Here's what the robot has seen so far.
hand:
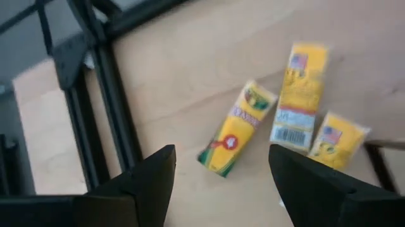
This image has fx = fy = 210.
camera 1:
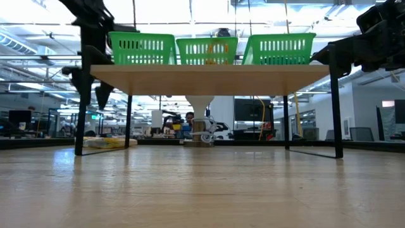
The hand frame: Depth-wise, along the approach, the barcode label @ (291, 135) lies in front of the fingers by seven centimetres.
